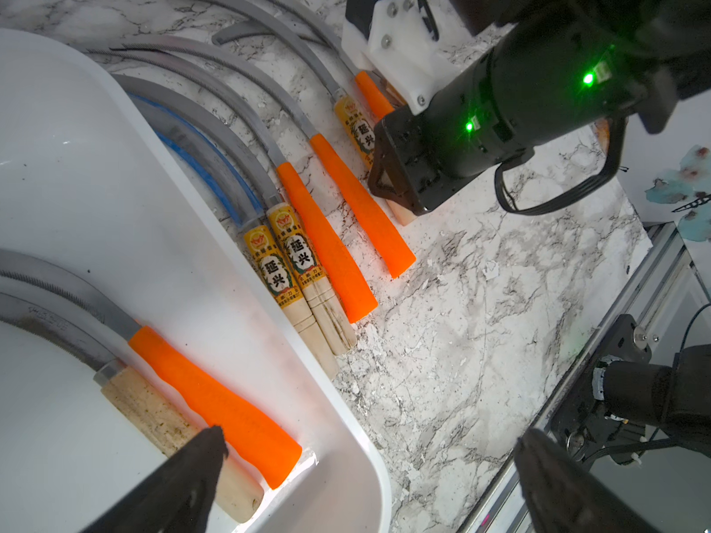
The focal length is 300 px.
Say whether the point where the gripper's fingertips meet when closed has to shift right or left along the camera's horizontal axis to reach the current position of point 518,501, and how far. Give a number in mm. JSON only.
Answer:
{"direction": "right", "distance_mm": 42}

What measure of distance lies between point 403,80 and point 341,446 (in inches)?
10.59

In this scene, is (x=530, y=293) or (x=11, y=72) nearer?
(x=11, y=72)

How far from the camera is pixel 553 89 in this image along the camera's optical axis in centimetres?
12.4

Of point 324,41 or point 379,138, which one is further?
point 324,41

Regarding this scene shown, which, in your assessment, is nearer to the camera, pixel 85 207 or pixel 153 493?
pixel 153 493

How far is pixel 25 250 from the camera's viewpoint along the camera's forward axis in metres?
0.207

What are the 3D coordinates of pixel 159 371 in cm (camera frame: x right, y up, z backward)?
(-13.7, -6.9, -21.4)

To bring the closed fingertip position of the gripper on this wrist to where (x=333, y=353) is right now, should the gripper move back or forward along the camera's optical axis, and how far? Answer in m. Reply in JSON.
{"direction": "forward", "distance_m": 0.158}

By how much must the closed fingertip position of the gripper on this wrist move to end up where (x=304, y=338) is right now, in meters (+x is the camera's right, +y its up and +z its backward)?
(-0.043, -0.002, -0.145)

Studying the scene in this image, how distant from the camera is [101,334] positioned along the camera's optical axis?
213 mm

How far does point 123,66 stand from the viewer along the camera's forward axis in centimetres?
24.2

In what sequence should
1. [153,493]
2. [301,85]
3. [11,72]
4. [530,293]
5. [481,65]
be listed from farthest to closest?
[530,293]
[301,85]
[11,72]
[481,65]
[153,493]

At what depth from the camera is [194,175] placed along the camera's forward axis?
24.9 centimetres

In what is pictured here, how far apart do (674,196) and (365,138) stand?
0.533 metres

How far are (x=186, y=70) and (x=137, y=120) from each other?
0.366 ft

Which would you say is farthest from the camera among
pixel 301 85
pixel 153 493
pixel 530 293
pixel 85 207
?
pixel 530 293

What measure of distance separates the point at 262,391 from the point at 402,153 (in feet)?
0.662

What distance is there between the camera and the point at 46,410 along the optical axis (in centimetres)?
19.7

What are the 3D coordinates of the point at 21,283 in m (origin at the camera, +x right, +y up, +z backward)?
(-0.219, -0.010, -0.202)

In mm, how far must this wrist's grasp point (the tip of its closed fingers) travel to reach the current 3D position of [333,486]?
201

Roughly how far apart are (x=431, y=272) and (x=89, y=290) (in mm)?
283

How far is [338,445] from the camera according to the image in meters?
0.259

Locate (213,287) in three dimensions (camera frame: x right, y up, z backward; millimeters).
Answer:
(-113, -16, -243)

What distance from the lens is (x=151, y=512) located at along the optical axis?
0.065 metres

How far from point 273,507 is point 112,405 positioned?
0.139 m

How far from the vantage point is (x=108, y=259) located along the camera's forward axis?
8.71 inches
